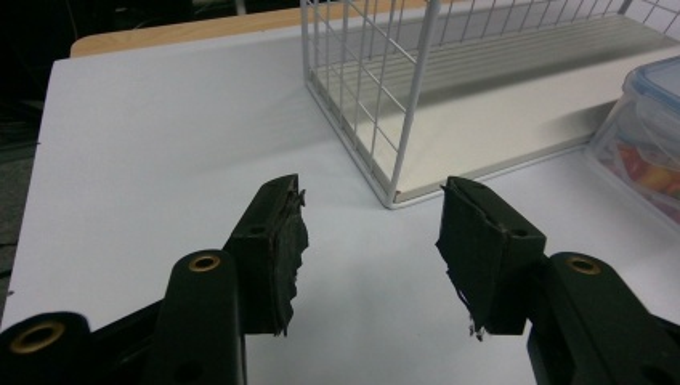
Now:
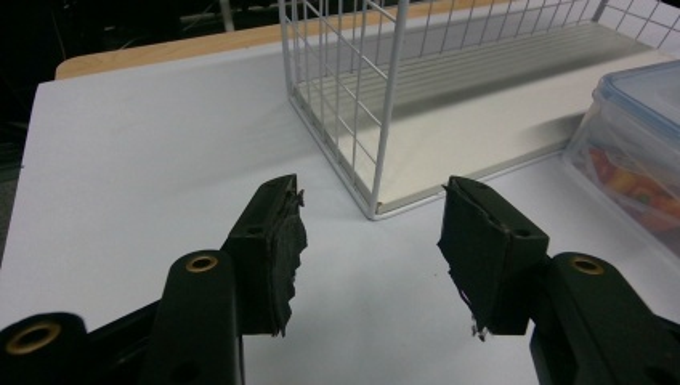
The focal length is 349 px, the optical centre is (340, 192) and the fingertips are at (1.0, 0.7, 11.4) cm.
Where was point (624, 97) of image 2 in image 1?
[660, 91]
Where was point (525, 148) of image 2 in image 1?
[548, 141]
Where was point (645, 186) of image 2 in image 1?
out of view
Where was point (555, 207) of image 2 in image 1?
[578, 203]
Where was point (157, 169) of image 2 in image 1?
[171, 152]
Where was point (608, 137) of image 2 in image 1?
[641, 132]
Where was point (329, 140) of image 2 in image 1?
[347, 126]
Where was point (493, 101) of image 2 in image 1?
[515, 92]
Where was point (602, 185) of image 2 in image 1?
[631, 181]
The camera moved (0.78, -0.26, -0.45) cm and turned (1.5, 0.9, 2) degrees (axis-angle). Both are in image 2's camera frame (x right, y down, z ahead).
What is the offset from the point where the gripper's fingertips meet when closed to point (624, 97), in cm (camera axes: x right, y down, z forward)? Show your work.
Match in image 1: (660, 91)
Lens distortion: small
With the camera's turn undone = (660, 91) rotated by (-1.5, -0.9, -2) degrees = (644, 91)
Disparity in x = 644 - 624 = 20 px
Pixels from centre = 644 - 340 = 304 px
Depth = (focal length * move right - pixels from centre * move ahead) / disparity = (349 * 0.78 - 304 * (-0.45)) / 20 = (272.22 - (-136.8)) / 20 = 409.02 / 20 = 20.5 cm
Right of the camera: about 16.9 cm
Down from the camera: about -5.7 cm
From the fingertips = (right, down, depth) - fingertips = (16.9, -5.7, 20.5) - (1.0, 0.7, 11.4) = (15.9, -6.4, 9.1) cm
Would closing now pinch that exact spot? no
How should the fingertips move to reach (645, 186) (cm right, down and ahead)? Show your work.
Match in image 1: out of view, so can't triangulate
Estimated depth: about 21.5 cm
Right of the camera: about 19.0 cm
Down from the camera: about -0.4 cm
From the fingertips = (right, down, depth) - fingertips = (19.0, -0.4, 21.5) - (1.0, 0.7, 11.4) = (18.0, -1.1, 10.1) cm
Would closing now pinch that exact spot? no
